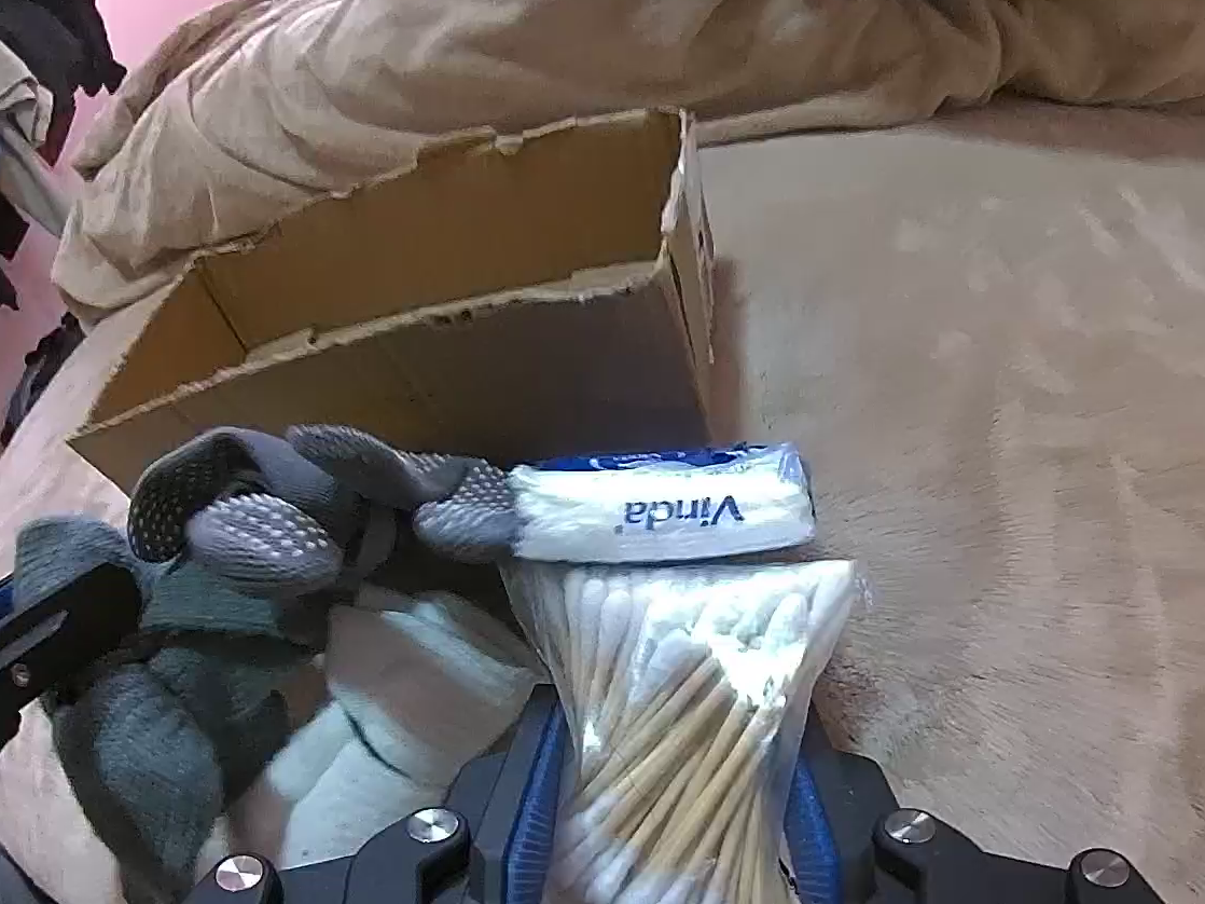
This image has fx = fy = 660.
Do you think the Vinda tissue pack @ <666, 511> or the white sock @ <375, 736> is closer to the camera?
Answer: the Vinda tissue pack
Find the real distance, not the image one, between the white sock @ <375, 736> and the Vinda tissue pack @ <666, 511>.
Answer: 3.5 inches
how long is the thing, the Vinda tissue pack @ <666, 511>
Answer: 2.1 inches
